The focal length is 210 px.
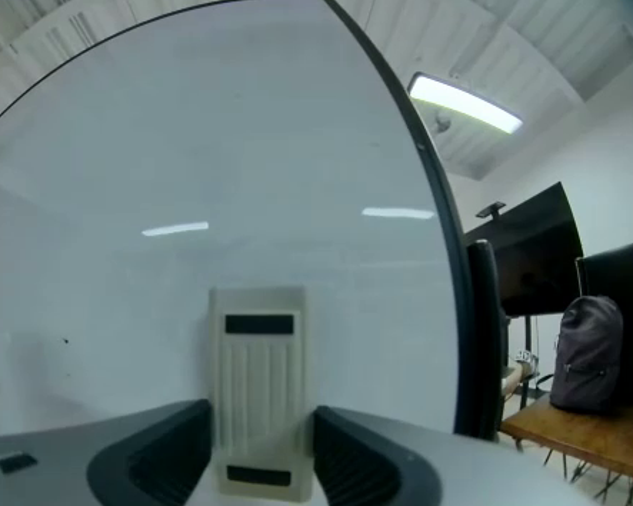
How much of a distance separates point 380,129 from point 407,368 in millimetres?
193

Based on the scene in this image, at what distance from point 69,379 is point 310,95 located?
334mm

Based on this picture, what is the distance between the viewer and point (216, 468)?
0.061 m

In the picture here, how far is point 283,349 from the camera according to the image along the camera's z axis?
3.25 inches

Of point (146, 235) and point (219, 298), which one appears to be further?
point (146, 235)

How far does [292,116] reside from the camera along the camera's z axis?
0.180 m

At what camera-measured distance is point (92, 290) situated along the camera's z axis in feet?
0.354

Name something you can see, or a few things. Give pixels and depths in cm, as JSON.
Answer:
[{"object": "ribbed eraser", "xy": [260, 379], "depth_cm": 7.7}, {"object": "whiteboard", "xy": [166, 187], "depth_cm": 14.3}]

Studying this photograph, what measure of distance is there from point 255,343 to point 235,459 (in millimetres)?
57

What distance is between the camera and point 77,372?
0.085m

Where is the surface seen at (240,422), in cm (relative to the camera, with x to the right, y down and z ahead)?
(-2.9, 7.2, 7.0)

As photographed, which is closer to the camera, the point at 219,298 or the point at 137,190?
the point at 219,298

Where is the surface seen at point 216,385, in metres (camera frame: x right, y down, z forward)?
(-0.041, 0.056, 0.073)

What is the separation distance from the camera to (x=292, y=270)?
0.454 ft

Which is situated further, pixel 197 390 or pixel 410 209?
pixel 410 209

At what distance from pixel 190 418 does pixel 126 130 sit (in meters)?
0.260

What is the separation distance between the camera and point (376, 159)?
17.7 cm

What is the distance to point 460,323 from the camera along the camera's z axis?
0.149m
